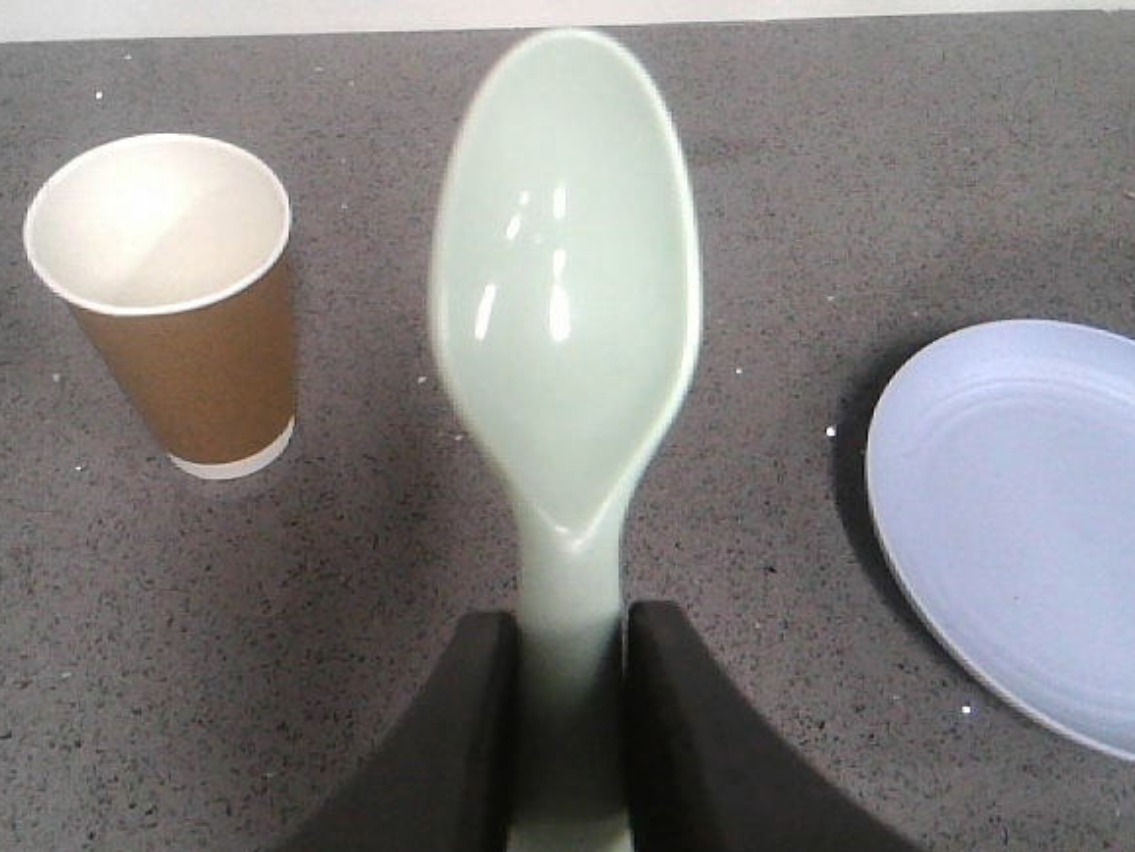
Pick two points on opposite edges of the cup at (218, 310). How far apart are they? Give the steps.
True span ≈ 12.9 cm
Endpoints: (100, 147), (293, 414)
Span in the image = sqrt((293 - 100)^2 + (414 - 147)^2) = 329 px
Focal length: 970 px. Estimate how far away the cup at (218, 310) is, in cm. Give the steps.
Distance from the camera = focal length * true span / span in the image = 970 * 12.9 / 329 = 38.0 cm
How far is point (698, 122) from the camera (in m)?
0.606
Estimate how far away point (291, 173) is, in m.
0.546
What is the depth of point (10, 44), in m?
0.580
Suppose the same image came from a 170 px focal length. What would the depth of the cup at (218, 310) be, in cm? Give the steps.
Distance from the camera = focal length * true span / span in the image = 170 * 12.9 / 329 = 6.7 cm
